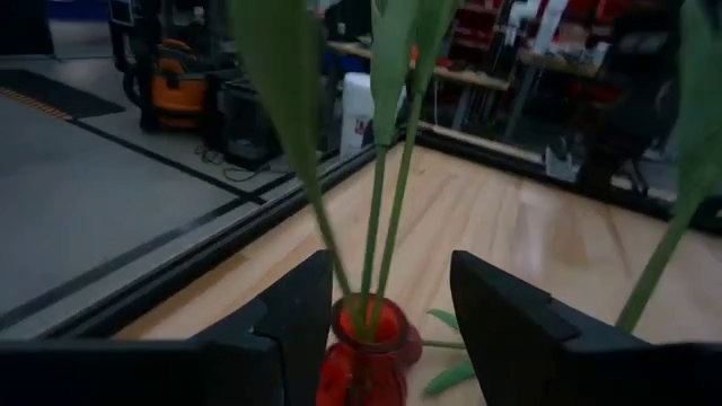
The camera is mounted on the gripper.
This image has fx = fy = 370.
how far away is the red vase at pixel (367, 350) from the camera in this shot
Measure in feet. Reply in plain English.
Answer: The red vase at pixel (367, 350) lies at roughly 0.6 ft from the camera.
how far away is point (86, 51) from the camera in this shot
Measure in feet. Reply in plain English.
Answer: Point (86, 51) lies at roughly 13.5 ft from the camera.
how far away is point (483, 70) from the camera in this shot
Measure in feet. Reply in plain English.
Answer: Point (483, 70) lies at roughly 9.1 ft from the camera.
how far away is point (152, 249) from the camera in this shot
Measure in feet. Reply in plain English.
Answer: Point (152, 249) lies at roughly 5.3 ft from the camera.
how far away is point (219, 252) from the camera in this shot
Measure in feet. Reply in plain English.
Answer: Point (219, 252) lies at roughly 1.1 ft from the camera.
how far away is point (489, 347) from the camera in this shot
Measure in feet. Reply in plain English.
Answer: Point (489, 347) lies at roughly 0.3 ft from the camera.
